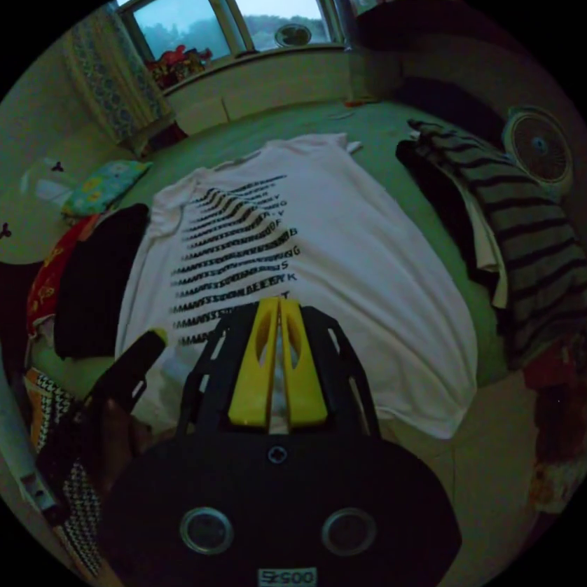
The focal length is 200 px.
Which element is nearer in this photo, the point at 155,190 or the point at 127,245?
the point at 127,245

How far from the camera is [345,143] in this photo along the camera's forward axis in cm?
48.6

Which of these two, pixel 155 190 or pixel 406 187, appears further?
pixel 155 190

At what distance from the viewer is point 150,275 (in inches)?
14.93

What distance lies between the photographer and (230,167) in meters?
0.546

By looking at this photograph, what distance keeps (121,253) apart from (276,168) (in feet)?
1.575

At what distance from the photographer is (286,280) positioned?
0.939ft

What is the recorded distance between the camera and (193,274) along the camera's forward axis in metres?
0.351

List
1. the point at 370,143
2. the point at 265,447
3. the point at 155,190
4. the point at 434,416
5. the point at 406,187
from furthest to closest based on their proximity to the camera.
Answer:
the point at 155,190 > the point at 370,143 > the point at 406,187 > the point at 434,416 > the point at 265,447

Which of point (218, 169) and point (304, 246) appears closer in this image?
point (304, 246)

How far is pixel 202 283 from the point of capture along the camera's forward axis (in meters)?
0.335

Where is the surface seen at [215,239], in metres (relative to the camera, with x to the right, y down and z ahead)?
(-0.160, -0.114, 0.381)

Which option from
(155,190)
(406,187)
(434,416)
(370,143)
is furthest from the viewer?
(155,190)

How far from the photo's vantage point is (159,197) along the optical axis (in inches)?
20.20

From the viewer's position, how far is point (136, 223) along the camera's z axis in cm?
45.4

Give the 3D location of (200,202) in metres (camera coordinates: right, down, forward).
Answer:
(-0.247, -0.251, 0.468)

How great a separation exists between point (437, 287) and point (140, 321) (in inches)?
20.57

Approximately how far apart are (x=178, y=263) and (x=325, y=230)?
0.304 meters

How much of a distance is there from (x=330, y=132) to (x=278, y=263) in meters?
0.631

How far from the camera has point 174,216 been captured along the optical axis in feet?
1.521

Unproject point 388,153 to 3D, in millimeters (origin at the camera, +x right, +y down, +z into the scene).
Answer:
(265, -392, 437)

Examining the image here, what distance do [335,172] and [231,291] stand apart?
13.61 inches

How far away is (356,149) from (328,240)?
38.8 centimetres
